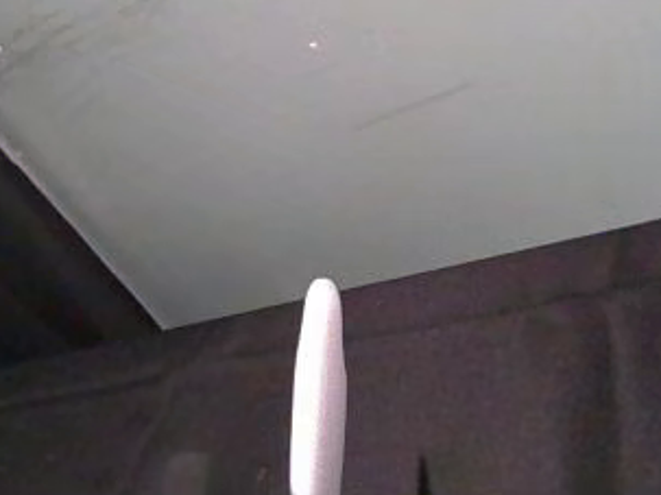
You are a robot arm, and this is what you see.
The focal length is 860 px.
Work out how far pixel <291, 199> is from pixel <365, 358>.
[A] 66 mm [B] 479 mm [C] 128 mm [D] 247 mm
B
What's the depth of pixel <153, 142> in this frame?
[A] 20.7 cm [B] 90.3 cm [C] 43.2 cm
B
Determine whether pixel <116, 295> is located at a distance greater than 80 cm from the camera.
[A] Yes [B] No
A
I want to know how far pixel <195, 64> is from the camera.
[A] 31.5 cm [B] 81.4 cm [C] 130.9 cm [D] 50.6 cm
B
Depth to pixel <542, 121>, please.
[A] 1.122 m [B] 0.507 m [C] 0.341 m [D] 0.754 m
D
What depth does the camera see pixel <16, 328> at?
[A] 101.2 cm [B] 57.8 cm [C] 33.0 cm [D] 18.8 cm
A
